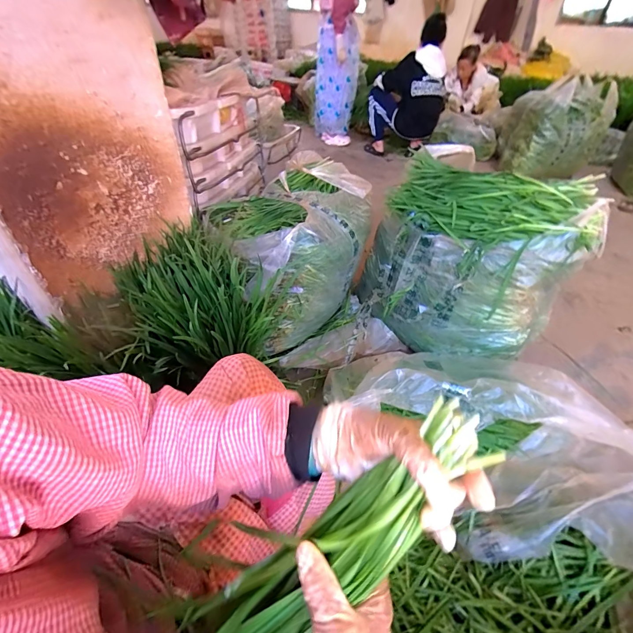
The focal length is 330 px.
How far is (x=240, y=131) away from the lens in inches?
38.65

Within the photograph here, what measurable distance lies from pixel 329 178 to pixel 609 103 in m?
1.872

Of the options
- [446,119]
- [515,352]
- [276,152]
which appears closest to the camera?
[515,352]

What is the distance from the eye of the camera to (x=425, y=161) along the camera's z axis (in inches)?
34.76

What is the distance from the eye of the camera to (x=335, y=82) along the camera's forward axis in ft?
7.264

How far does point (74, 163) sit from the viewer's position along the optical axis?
504 mm

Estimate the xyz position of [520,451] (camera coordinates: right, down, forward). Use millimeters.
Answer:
(438, 290, 700)

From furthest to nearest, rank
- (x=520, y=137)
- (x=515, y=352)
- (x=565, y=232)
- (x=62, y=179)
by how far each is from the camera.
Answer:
(x=520, y=137), (x=515, y=352), (x=565, y=232), (x=62, y=179)

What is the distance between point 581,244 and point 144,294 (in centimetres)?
89.2

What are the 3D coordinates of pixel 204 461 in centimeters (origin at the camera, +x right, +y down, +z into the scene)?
(-9.9, 12.8, 28.8)

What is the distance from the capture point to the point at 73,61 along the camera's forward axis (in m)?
0.468

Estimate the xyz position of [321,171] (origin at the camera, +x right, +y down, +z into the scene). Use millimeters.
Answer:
(14, -412, 928)

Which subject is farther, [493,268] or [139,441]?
[493,268]

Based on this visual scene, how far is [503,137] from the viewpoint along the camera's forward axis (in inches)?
84.65

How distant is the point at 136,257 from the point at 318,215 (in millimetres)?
443

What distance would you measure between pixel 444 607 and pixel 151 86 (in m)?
1.041

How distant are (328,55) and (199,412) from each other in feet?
8.104

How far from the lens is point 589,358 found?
41.40 inches

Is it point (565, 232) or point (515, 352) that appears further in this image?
point (515, 352)

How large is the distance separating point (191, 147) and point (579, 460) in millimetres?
1095

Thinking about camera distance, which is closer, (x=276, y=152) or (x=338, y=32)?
(x=276, y=152)

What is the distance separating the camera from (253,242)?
76.4 cm

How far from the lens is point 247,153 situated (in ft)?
3.458
